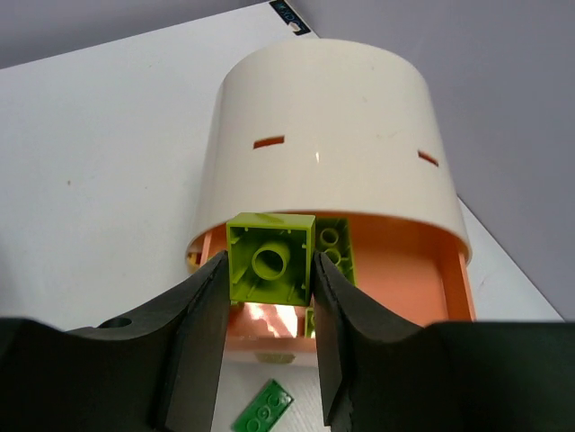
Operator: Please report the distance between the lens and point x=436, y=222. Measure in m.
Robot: About 0.221 metres
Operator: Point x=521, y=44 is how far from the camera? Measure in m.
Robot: About 0.383 metres
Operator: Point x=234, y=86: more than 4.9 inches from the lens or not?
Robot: Yes
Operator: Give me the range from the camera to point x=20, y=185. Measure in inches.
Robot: About 18.2 inches
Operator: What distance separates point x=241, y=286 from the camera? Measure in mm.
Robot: About 137 millimetres
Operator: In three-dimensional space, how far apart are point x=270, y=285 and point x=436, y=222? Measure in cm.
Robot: About 13.4 centimetres
